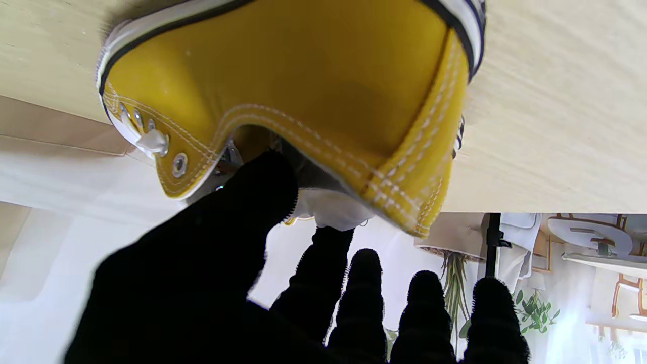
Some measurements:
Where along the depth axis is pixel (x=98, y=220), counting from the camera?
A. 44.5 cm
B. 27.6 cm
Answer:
A. 44.5 cm
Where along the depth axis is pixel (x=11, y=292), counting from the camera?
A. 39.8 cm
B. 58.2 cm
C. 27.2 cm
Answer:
A. 39.8 cm
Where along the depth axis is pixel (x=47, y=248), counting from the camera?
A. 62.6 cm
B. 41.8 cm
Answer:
B. 41.8 cm
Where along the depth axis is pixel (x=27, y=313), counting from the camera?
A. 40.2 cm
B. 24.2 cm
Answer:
A. 40.2 cm
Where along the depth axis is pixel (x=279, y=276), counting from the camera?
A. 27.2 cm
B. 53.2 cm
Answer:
B. 53.2 cm
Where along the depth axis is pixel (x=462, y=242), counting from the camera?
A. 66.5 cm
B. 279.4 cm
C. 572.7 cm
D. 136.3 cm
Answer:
A. 66.5 cm
